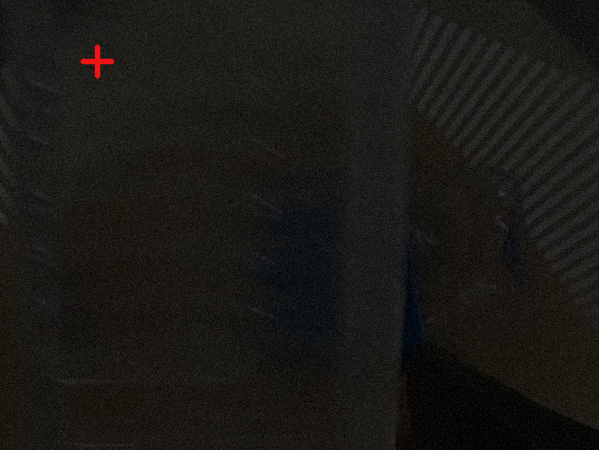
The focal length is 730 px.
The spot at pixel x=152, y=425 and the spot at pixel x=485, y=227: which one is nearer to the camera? the spot at pixel x=152, y=425
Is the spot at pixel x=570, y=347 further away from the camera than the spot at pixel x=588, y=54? yep
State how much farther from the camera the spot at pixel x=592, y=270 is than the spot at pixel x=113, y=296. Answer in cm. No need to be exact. 27 centimeters
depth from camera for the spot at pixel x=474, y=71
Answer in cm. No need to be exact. 49 centimeters
